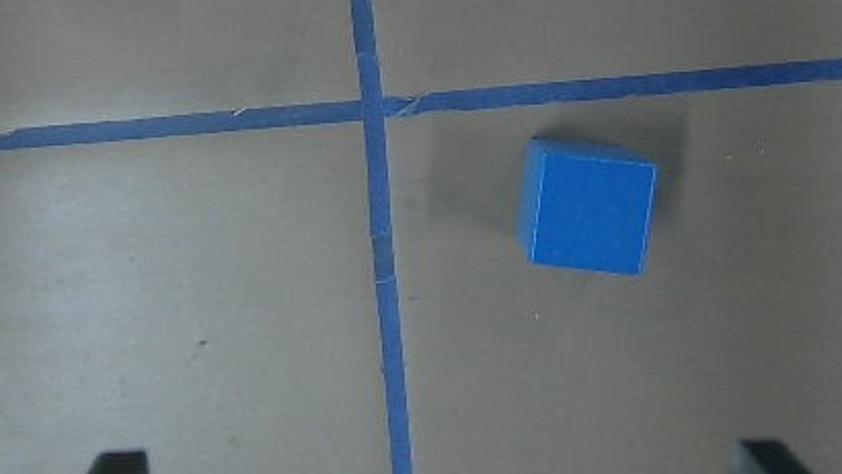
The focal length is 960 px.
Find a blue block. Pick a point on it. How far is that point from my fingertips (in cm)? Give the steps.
Where the fingertips would meet: pixel (433, 466), depth: about 16.0 cm
Blue block: pixel (586, 210), depth: about 40.1 cm
Ahead = object depth - fingertip depth = 40.1 - 16.0 = 24.1 cm
Right of the fingertips: about 8.2 cm
Down from the fingertips: about -2.1 cm
Straight-line distance = sqrt(ahead^2 + right^2 + down^2) = sqrt(24.1^2 + 8.2^2 + (-2.1)^2) = 25.5 cm
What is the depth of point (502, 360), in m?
0.466
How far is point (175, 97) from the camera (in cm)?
46.0
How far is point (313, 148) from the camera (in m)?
0.459
